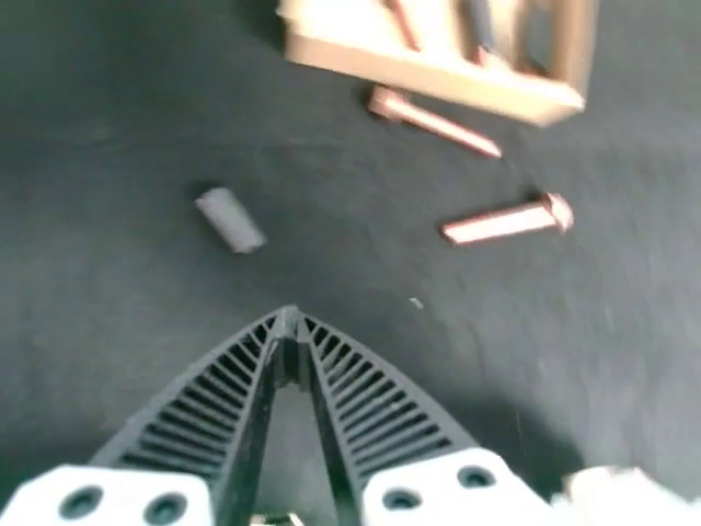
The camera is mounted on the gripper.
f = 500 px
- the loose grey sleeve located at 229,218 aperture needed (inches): 0.8
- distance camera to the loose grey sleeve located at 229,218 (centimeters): 26.8
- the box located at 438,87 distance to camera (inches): 11.2
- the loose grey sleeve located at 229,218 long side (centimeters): 4.0
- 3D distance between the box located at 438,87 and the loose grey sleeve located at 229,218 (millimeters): 140
